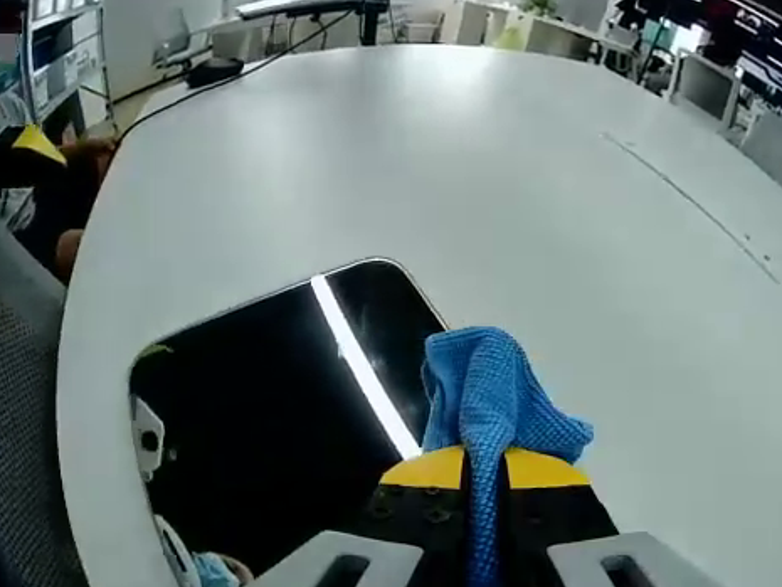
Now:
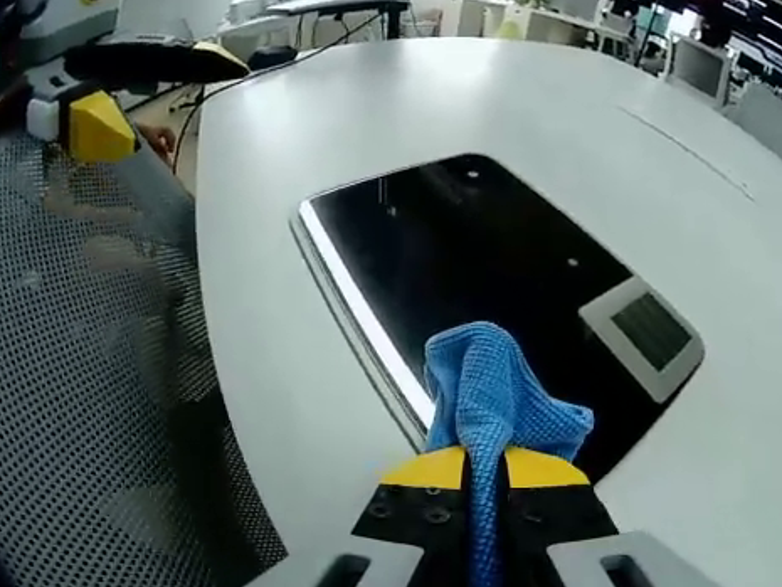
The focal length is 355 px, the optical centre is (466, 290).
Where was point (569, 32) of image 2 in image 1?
[571, 42]
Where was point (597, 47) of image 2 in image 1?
[600, 60]
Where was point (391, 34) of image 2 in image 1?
[365, 39]
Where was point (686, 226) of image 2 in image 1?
[692, 367]
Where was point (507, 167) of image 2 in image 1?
[421, 283]
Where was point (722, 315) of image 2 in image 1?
[708, 533]
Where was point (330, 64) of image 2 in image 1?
[270, 82]
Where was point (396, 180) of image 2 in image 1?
[247, 317]
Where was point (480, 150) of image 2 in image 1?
[391, 243]
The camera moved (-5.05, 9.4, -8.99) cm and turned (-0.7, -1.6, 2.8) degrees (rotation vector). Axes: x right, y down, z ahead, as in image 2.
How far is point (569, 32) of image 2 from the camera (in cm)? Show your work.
Same point in image 1: (571, 42)
Lens distortion: too large to triangulate
Depth by eye ≈ 331.8 cm
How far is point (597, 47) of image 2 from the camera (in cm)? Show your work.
Same point in image 1: (600, 60)
Lens distortion: too large to triangulate
Depth by eye ≈ 328.7 cm
